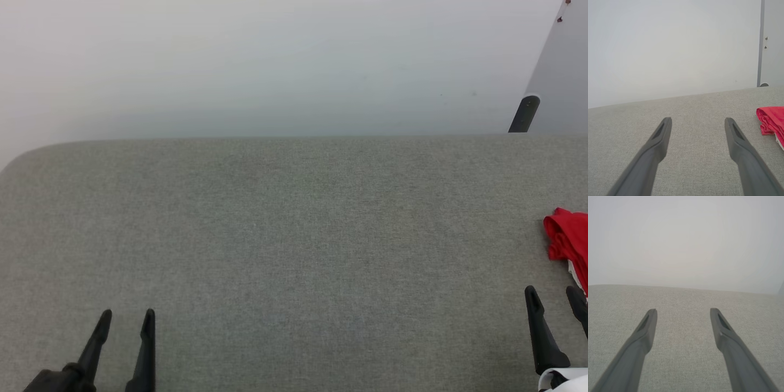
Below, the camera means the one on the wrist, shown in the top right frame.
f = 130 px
Q: Determine whether the spot at (702,181) is positioned farther from the camera than the spot at (770,49). True or false?
A: false
Q: Determine whether the spot at (757,176) is positioned farther from the camera than the spot at (629,132). True or false?
A: false
Q: Determine whether the spot at (767,70) is positioned farther from the camera than the spot at (774,130). True or false?
A: true
Q: What is the distance between the camera and the spot at (660,140) in millimetres?
A: approx. 82mm
